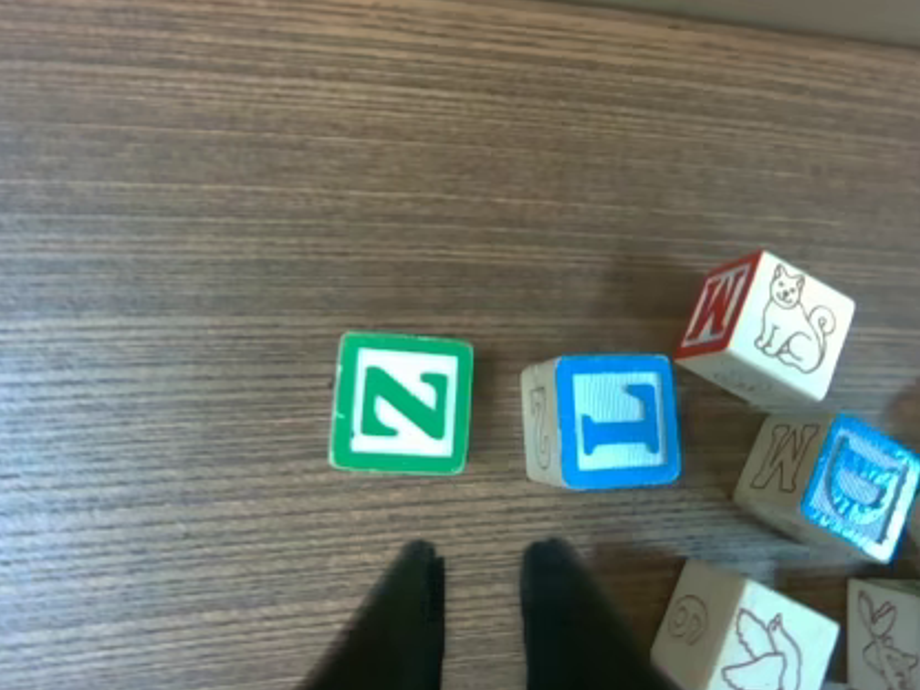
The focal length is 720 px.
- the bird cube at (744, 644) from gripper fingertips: 103 millimeters
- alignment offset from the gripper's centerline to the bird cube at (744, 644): right: 60 millimeters; down: 69 millimeters
